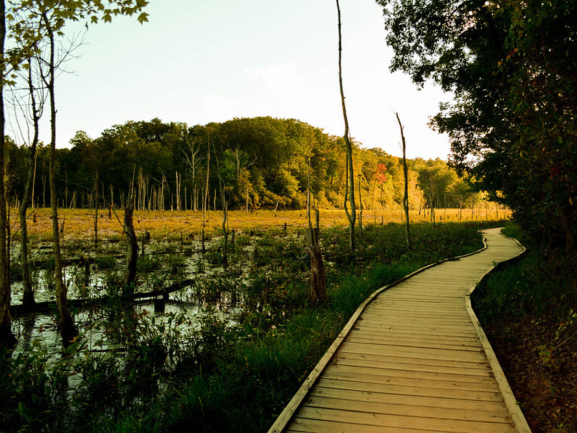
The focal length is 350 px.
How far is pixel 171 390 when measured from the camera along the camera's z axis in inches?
188

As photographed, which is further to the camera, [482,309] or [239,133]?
[239,133]

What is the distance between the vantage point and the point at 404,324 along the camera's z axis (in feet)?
19.6

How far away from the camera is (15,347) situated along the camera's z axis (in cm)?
586

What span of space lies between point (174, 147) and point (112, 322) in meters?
61.9

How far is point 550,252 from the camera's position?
956 cm

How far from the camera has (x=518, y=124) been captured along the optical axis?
577 cm

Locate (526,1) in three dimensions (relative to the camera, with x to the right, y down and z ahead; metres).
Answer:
(3.25, -2.94, 4.75)

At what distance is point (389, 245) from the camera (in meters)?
16.9

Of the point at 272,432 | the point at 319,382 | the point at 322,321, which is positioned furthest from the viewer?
the point at 322,321

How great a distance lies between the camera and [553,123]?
417 centimetres

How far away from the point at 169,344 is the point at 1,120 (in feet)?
14.6

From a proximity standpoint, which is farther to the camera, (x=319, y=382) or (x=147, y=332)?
(x=147, y=332)

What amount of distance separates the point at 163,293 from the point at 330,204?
216ft

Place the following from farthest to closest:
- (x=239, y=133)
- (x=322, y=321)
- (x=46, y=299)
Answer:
(x=239, y=133), (x=46, y=299), (x=322, y=321)

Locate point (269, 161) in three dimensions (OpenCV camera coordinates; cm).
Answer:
(-363, -1014, 6469)

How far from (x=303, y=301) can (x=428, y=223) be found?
3048 cm

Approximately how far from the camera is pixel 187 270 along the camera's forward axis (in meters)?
12.3

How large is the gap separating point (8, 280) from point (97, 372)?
83.8 inches

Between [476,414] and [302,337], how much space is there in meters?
2.93

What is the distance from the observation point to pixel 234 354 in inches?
209

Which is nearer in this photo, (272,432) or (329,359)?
(272,432)

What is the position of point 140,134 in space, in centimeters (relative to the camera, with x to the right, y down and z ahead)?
(-2913, -1610, 6852)
